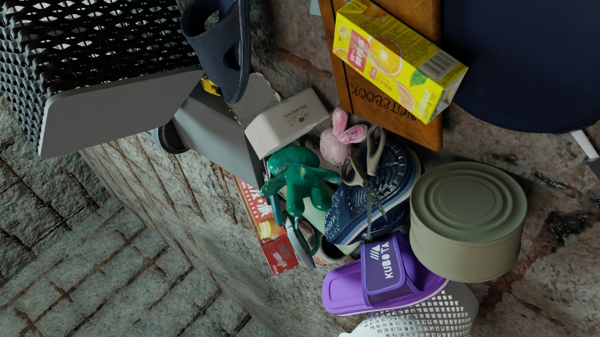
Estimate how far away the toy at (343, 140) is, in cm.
64.9
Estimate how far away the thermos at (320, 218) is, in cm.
79.5
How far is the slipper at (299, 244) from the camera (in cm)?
83.3
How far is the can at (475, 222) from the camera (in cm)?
50.7
